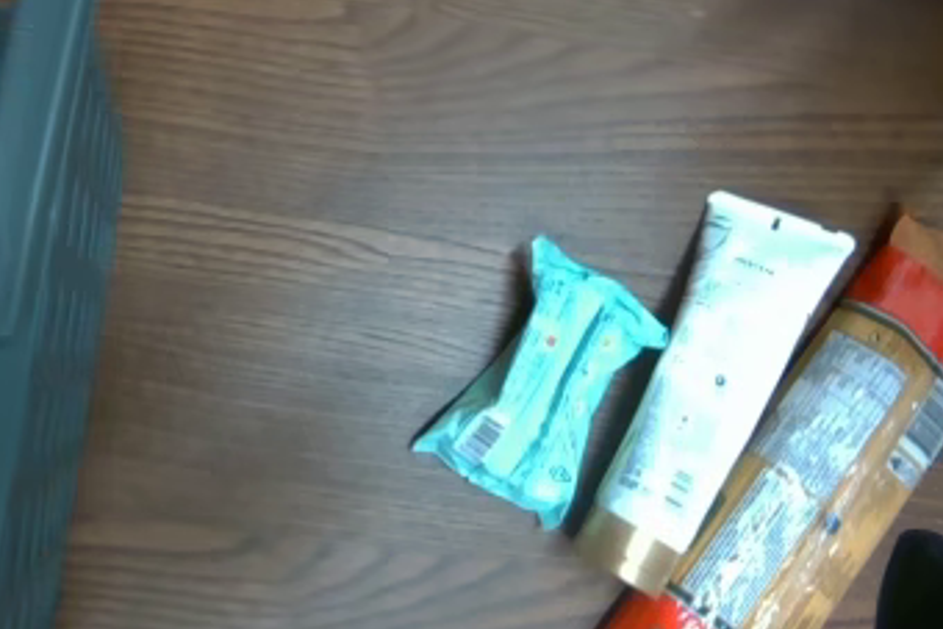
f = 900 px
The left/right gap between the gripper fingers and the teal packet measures 6 centimetres right.
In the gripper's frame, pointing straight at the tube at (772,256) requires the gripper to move down.
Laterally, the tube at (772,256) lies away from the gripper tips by 20 centimetres right.
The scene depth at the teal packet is 44 centimetres.
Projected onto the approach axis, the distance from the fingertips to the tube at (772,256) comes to 35 centimetres.
